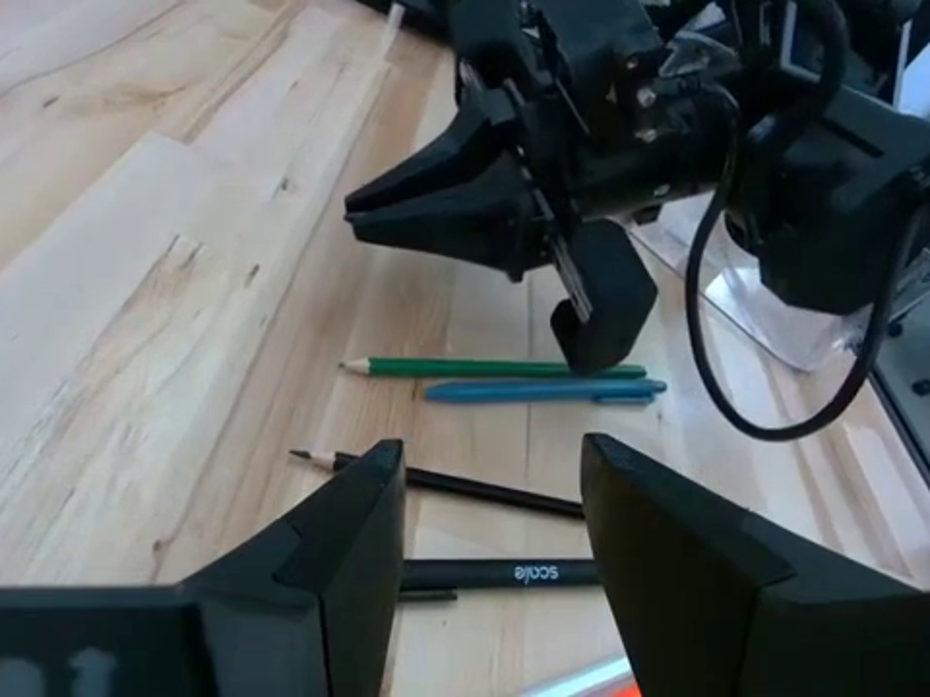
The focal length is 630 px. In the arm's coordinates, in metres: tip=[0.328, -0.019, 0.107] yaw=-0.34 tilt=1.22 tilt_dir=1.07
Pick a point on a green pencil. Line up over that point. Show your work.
Green pencil: pixel (496, 364)
Spot straight below the gripper: (315, 694)
Error right in the image ≈ 0.064 m
Error up in the image ≈ 0.151 m
Image right, in the arm's axes = (cos(yaw), sin(yaw)) = (cos(-0.34), sin(-0.34)) = (0.943, -0.333)
Image up, in the arm's axes = (-sin(yaw), cos(yaw)) = (0.333, 0.943)
Move = error right × image right + error up × image up = 0.064 × (0.943, -0.333) + 0.151 × (0.333, 0.943) = (0.111, 0.121) m
Goal = tip + move = (0.328, -0.019) + (0.111, 0.121) = (0.439, 0.102) m
Length of the move = √(0.111² + 0.121²) = 0.164 m
Lined up before moving (within 0.02 m)? 0.164 ≥ 0.02, so no
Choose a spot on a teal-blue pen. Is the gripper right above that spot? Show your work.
Teal-blue pen: pixel (543, 390)
Spot straight below the gripper: (315, 694)
Error right in the image ≈ 0.088 m
Error up in the image ≈ 0.144 m
Image right, in the arm's axes = (cos(yaw), sin(yaw)) = (cos(-0.34), sin(-0.34)) = (0.943, -0.333)
Image up, in the arm's axes = (-sin(yaw), cos(yaw)) = (0.333, 0.943)
Move = error right × image right + error up × image up = 0.088 × (0.943, -0.333) + 0.144 × (0.333, 0.943) = (0.131, 0.106) m
Goal = tip + move = (0.328, -0.019) + (0.131, 0.106) = (0.459, 0.087) m
Length of the move = √(0.131² + 0.106²) = 0.169 m
Lined up (within 0.02 m)? 0.169 ≥ 0.02, so no
